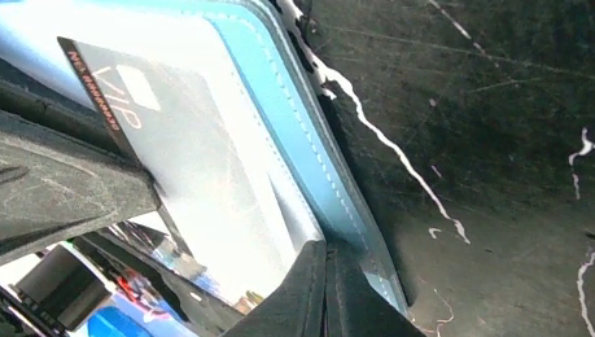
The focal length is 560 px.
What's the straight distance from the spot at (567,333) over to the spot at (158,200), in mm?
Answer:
roughly 114 mm
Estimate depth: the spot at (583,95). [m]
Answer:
roughly 0.070 m
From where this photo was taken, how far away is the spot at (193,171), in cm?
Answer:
roughly 14.6 cm
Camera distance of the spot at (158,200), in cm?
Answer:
roughly 16.8 cm
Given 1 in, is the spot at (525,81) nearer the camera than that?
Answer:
no
